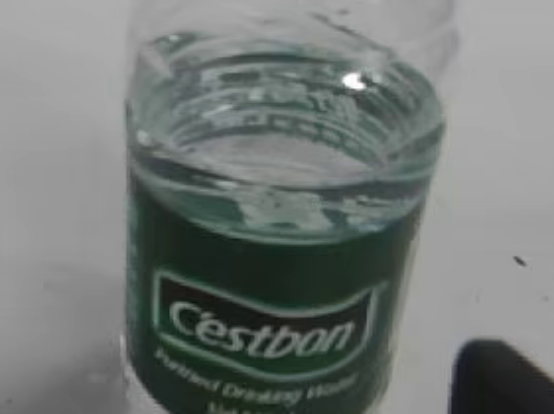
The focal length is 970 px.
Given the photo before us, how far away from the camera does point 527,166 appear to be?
13.40 inches

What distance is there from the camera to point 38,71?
1.170 ft

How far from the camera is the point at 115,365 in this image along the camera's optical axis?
0.831 feet

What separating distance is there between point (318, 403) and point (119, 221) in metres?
0.116

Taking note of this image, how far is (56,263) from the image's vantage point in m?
0.280

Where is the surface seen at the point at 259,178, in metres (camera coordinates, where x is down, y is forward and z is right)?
(-0.005, 0.178, -0.003)

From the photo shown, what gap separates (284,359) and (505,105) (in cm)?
20.7

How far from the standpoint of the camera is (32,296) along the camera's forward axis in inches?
10.58

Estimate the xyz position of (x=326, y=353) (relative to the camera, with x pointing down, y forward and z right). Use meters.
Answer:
(0.028, 0.193, 0.009)

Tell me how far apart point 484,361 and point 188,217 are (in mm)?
75

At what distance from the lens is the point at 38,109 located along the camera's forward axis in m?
0.339

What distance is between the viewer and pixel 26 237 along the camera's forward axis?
11.31 inches

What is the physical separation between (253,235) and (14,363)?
104mm

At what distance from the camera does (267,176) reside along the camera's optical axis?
178mm

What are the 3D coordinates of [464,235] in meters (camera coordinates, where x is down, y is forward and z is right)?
(0.008, 0.309, 0.057)

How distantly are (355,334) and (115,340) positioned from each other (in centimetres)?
8.8

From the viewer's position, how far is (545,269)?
30.1 cm

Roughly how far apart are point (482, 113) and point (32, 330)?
0.187 metres
